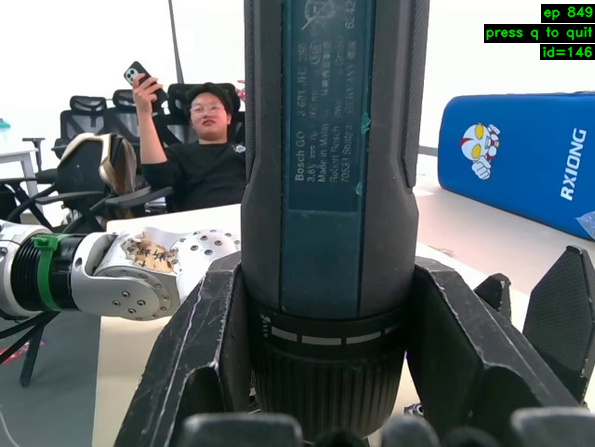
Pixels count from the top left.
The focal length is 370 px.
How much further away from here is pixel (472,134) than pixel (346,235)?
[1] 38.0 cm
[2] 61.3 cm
[2]
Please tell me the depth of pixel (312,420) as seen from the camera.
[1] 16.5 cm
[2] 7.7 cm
[2]
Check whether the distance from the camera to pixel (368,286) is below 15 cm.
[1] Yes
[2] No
[1]
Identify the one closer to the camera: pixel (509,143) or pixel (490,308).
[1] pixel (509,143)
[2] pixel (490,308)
[2]
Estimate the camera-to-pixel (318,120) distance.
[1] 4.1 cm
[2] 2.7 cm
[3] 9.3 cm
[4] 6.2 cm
[4]
